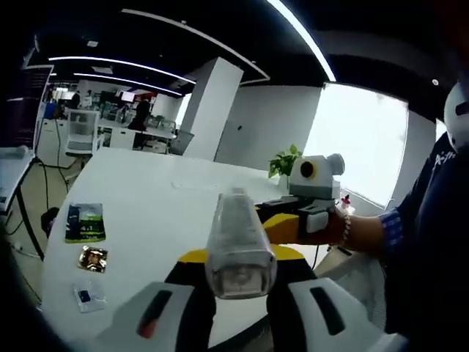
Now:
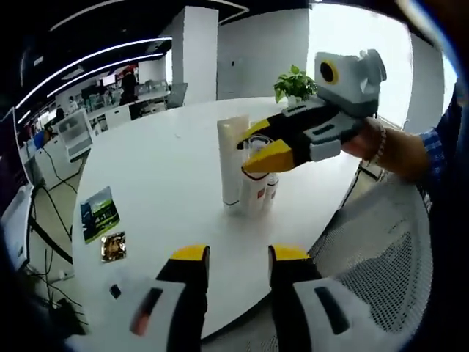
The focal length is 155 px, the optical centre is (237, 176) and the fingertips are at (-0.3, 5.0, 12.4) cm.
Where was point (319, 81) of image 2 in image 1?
[297, 178]
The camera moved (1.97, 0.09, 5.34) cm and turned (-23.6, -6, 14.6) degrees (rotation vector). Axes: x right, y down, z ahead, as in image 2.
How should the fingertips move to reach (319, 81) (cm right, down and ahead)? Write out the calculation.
In image 1: (297, 178)
Lens distortion: too large to triangulate
Depth by eye ≈ 13.9 cm
Right of the camera ≈ 9.7 cm
Down from the camera ≈ -11.2 cm
From the fingertips = (right, down, depth) − fingertips = (9.7, -11.2, 13.9) − (-0.3, 5.0, 12.4) = (10.0, -16.2, 1.5) cm
Would closing now pinch that exact spot? no
